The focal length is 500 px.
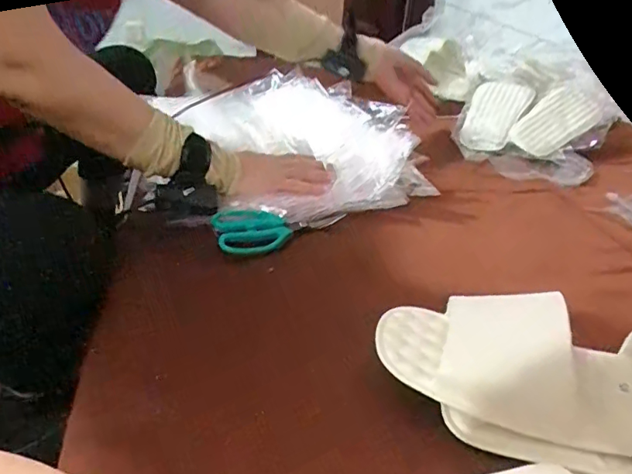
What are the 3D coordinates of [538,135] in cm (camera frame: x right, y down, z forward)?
(37.4, -17.0, 84.0)

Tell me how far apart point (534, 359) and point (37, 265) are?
550 millimetres

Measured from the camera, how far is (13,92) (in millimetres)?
458

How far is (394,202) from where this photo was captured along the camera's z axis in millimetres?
625

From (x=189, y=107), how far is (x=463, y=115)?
0.49m

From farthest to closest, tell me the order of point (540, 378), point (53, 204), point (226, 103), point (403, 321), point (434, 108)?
1. point (434, 108)
2. point (226, 103)
3. point (53, 204)
4. point (403, 321)
5. point (540, 378)

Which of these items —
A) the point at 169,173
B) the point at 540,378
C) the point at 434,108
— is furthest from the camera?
the point at 434,108

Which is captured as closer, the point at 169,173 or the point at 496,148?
the point at 169,173

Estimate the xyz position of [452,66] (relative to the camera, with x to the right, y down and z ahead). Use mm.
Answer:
(308, -385, 1126)

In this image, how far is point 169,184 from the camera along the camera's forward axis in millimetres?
570

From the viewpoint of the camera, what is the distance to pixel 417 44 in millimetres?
1117

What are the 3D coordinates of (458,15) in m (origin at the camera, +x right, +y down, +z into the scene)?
(0.322, -0.500, 1.132)

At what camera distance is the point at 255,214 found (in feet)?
1.91

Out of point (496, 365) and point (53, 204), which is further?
point (53, 204)

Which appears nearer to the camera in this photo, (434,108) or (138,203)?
(138,203)

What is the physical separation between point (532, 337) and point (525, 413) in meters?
0.05

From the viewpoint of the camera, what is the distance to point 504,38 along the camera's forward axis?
1203 millimetres

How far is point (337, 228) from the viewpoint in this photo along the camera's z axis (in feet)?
1.92

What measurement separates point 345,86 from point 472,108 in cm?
23.1

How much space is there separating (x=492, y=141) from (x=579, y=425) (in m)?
0.58

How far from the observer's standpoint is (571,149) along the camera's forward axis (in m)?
0.83

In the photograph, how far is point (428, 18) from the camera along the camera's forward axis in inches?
45.13

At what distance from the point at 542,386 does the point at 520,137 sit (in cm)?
59.2
